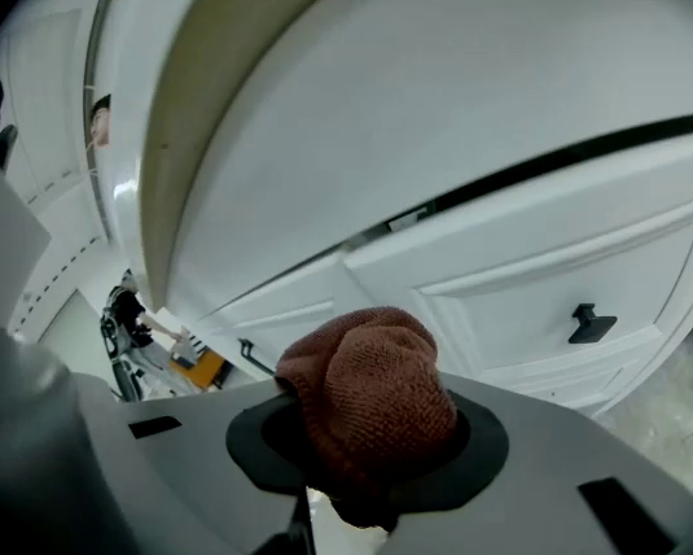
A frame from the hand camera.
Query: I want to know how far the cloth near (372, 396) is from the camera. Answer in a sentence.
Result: The cloth near (372, 396) sits 6.7 cm from the camera.
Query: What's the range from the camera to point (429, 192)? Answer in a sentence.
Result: Looking through the camera, point (429, 192) is about 7.4 cm away.
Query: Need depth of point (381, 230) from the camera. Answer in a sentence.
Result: In camera coordinates, point (381, 230) has a depth of 9.9 cm.
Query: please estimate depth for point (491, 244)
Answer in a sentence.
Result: Point (491, 244) has a depth from the camera of 7.7 cm.
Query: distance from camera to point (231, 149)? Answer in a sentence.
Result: Looking through the camera, point (231, 149) is about 8.7 cm away.
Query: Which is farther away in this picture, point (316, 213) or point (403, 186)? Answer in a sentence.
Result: In terms of distance to the camera, between point (316, 213) and point (403, 186) the larger belongs to point (316, 213).
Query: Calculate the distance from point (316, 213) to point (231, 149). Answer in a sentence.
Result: The distance of point (316, 213) from point (231, 149) is about 6.0 cm.
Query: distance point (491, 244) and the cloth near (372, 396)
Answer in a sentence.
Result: Measured point to point, point (491, 244) and the cloth near (372, 396) are 8.5 cm apart.
